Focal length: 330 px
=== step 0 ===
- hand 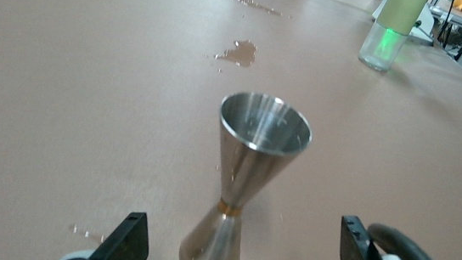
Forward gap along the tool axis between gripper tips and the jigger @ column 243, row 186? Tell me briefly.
About 0.008m, forward only.
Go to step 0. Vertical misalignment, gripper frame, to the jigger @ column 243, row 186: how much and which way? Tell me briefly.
0.021m up in the wrist view.
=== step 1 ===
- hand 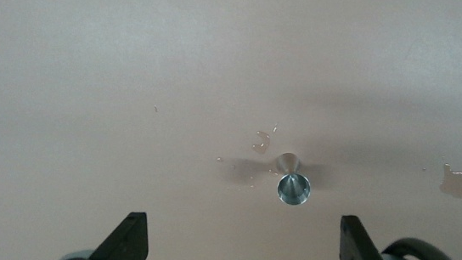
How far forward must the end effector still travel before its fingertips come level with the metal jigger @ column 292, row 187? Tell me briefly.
0.316m.
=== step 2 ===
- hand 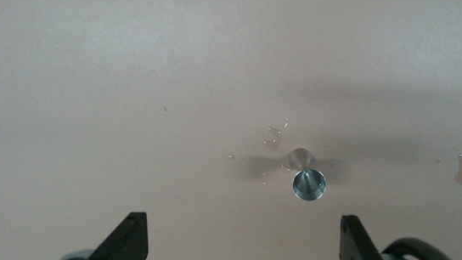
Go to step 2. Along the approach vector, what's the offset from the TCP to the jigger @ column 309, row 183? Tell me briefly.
0.308m from the fingertips.
